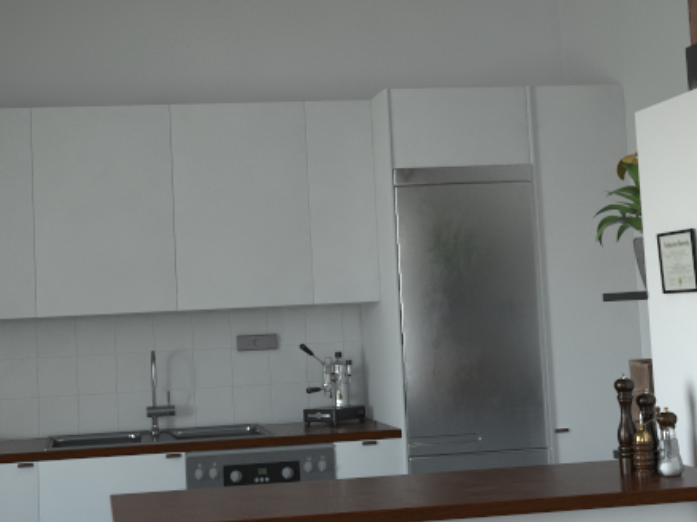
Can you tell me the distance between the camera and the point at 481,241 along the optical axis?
604 centimetres

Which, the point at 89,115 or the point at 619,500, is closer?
the point at 619,500

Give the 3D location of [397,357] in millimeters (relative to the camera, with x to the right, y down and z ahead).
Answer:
(207, 406, 5987)

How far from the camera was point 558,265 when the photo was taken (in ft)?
20.1

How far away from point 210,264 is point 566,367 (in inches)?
63.0

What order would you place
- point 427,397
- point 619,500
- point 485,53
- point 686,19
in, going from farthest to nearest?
point 485,53
point 427,397
point 686,19
point 619,500

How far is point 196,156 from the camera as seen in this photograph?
615 centimetres

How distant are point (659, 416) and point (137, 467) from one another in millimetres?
2500

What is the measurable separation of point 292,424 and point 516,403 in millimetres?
1085

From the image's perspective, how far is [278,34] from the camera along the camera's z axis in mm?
6713

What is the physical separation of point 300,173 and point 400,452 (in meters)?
1.29

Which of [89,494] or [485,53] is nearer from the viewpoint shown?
[89,494]

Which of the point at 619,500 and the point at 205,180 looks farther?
the point at 205,180

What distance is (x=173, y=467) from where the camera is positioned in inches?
228

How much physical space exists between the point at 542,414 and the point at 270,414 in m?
1.32

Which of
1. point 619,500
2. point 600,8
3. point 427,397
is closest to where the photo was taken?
point 619,500

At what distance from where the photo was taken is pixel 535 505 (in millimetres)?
3649

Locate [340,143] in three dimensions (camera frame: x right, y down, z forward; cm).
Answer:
(-4, -53, 627)

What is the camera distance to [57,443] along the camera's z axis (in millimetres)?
6382

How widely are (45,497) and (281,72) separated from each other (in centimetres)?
229

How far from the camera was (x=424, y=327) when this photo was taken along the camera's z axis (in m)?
5.98

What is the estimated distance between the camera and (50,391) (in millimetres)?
6444

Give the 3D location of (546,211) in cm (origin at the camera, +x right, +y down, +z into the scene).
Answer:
(86, -22, 613)
